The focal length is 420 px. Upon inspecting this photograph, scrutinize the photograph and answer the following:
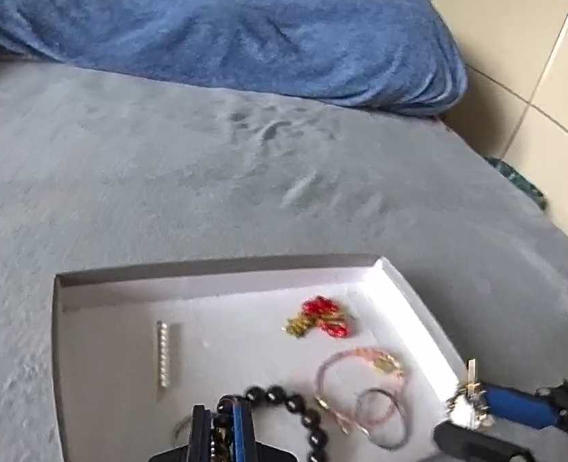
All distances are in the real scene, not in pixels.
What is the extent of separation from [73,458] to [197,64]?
2.728 feet

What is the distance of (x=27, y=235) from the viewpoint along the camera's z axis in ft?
1.075

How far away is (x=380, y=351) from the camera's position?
0.336 metres

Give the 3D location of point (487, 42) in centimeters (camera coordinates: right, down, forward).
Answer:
(88.4, -84.3, 153.8)

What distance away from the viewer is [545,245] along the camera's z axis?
27.37 inches

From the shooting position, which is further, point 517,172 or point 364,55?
point 517,172

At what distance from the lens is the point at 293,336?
324 mm

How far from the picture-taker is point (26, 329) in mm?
251

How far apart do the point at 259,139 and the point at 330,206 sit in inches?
6.77

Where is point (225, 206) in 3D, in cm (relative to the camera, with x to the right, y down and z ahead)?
(-6.3, -2.7, 45.5)

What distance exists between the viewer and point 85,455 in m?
0.195

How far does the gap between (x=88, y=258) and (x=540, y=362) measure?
492mm

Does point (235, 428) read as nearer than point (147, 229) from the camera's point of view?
Yes

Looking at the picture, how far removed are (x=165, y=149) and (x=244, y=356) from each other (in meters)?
0.328

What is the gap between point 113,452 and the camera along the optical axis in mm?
203

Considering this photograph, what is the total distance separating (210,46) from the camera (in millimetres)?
854

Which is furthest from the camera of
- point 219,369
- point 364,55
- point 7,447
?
point 364,55

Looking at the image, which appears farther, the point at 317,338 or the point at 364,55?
the point at 364,55

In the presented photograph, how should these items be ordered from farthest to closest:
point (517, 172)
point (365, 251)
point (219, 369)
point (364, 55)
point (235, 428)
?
point (517, 172)
point (364, 55)
point (365, 251)
point (219, 369)
point (235, 428)

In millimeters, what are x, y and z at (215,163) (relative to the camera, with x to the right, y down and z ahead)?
(-85, -87, 527)

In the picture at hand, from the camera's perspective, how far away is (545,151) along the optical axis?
1344mm

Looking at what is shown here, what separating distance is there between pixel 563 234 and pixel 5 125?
1.029m

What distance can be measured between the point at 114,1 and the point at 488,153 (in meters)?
1.437
